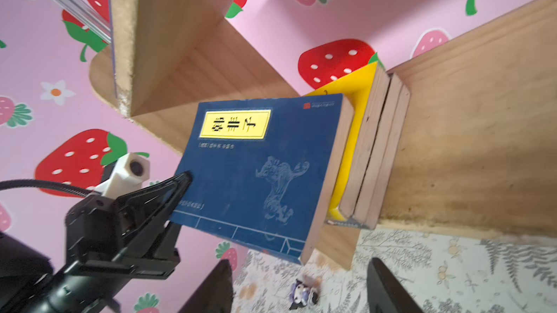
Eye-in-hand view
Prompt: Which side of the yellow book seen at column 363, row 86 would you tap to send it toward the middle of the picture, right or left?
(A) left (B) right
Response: B

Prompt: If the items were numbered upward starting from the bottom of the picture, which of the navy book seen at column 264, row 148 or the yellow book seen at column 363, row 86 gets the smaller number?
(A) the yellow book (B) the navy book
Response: B

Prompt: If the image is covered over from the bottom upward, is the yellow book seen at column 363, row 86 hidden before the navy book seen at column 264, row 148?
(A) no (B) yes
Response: A

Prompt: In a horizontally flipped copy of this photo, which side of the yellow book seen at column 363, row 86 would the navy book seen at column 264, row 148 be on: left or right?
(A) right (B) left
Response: A

